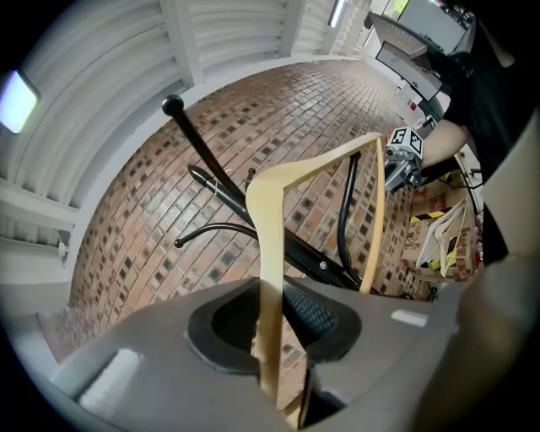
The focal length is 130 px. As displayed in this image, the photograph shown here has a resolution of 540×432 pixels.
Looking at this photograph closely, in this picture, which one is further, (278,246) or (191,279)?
(191,279)

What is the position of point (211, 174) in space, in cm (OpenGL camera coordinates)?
(-25.5, 18.4, -52.5)

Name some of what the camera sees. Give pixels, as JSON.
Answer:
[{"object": "hanger", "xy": [270, 254]}]

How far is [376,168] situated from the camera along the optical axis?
64.6 cm

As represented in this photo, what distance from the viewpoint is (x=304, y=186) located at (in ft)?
1.822

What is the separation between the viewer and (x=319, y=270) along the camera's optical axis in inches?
7.64

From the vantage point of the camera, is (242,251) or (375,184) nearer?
(242,251)

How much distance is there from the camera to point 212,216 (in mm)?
487

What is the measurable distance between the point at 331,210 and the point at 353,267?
0.921ft

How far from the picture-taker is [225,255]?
18.07 inches

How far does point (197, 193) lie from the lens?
0.501 m

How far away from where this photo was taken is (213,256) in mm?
452

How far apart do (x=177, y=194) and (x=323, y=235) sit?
66.1cm

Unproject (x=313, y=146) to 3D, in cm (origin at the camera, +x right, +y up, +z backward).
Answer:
(24.1, 37.4, -61.9)

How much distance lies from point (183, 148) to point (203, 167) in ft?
0.637

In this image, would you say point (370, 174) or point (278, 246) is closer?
point (278, 246)

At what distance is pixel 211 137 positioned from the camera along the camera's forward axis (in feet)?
1.878

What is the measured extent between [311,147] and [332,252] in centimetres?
54.0
